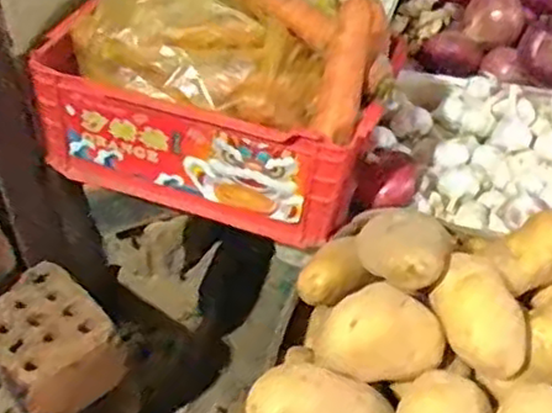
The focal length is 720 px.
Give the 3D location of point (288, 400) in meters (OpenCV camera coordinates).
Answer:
(0.010, 0.157, 0.592)

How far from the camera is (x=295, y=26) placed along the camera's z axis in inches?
30.01

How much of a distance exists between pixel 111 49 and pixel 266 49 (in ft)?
0.513

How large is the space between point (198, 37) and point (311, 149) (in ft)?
0.532

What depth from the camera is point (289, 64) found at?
2.448ft

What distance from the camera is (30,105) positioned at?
765mm

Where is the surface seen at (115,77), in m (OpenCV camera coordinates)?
(-0.156, -0.126, 0.704)

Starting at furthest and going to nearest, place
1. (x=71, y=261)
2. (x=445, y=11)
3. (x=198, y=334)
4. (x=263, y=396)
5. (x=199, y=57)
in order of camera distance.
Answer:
(x=445, y=11)
(x=198, y=334)
(x=71, y=261)
(x=199, y=57)
(x=263, y=396)

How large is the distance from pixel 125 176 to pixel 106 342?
178mm

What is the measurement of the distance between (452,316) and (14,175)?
1.647 ft

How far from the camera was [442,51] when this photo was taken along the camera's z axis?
1.085 metres

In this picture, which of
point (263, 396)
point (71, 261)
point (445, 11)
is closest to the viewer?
point (263, 396)

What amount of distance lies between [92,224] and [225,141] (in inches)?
10.22

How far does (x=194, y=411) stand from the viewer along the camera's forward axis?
97.0cm

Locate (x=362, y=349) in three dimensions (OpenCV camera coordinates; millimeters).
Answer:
(71, 118, 594)

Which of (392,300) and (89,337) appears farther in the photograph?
(89,337)

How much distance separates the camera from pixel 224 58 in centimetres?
70.2

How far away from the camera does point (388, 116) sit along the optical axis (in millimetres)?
998

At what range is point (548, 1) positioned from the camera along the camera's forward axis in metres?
1.078

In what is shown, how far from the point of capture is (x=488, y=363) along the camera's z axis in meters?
0.593

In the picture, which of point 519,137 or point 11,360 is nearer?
point 11,360

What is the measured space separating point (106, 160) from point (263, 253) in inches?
12.20

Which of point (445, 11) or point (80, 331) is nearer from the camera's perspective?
point (80, 331)
